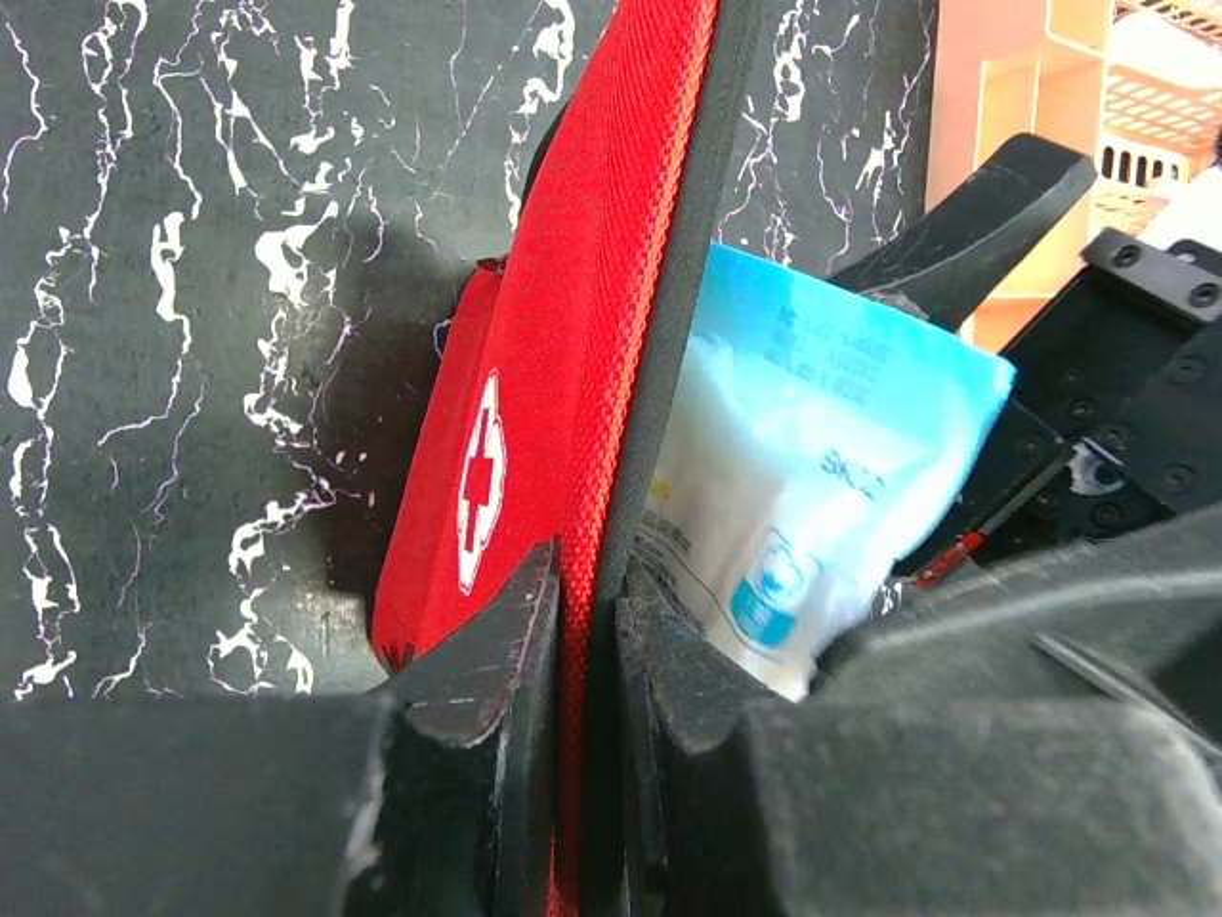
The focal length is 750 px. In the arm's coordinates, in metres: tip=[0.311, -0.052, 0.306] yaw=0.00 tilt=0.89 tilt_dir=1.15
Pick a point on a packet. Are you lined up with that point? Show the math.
Packet: pixel (829, 425)
Where the gripper would land if lowered straight down: (357, 455)
Error right in the picture ≈ 0.021 m
Error up in the picture ≈ 0.028 m
Picture right, in the arm's axes = (cos(yaw), sin(yaw)) = (cos(0.00), sin(0.00)) = (1.000, 0.000)
Picture up, in the arm's axes = (-sin(yaw), cos(yaw)) = (0.000, 1.000)
Move = error right × picture right + error up × picture up = 0.021 × (1.000, 0.000) + 0.028 × (0.000, 1.000) = (0.021, 0.028) m
New position = tip + move = (0.311, -0.052) + (0.021, 0.028) = (0.332, -0.024) m
Length of the move = √(0.021² + 0.028²) = 0.035 m
Lined up (within 0.02 m)? 0.035 ≥ 0.02, so no
